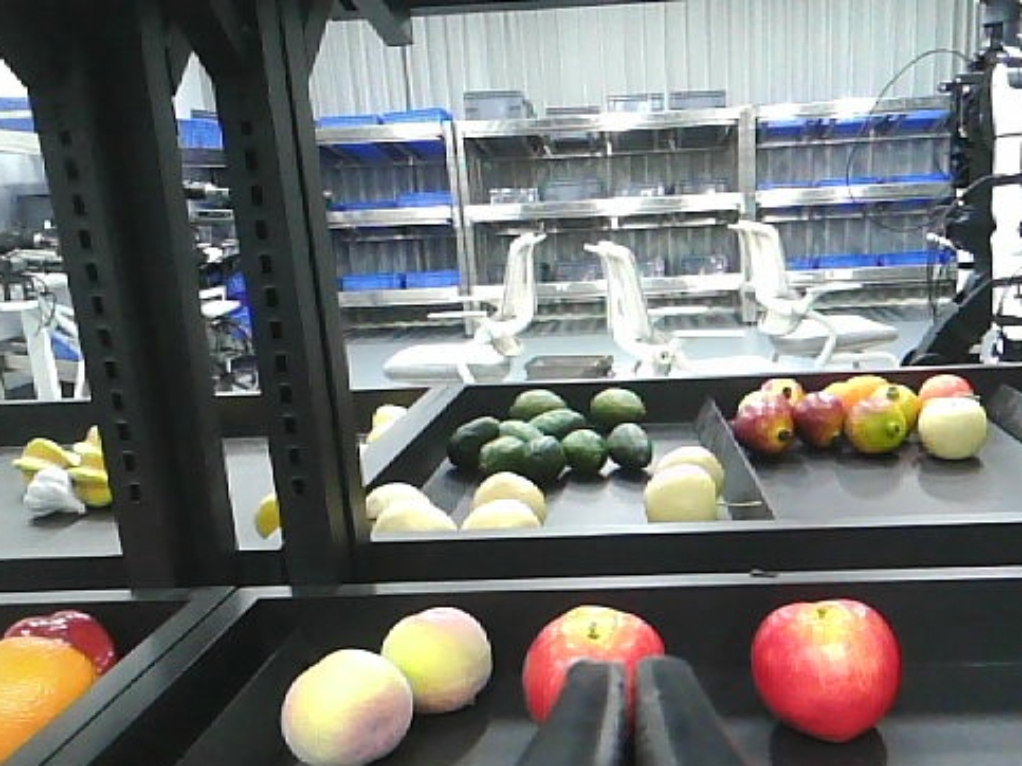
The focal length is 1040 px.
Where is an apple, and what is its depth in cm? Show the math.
Pixel: (826, 657)
Endpoints: (752, 670), (900, 670)
Apparent size = 900 − 752 = 148 px
Physical size ≈ 9.7 cm
Distance from the camera = focal length × physical size / apparent size = 1040 × 9.7 / 148 = 68.2 cm
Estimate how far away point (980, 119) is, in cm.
228.4
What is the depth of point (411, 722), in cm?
75.7
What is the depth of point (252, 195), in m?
0.77
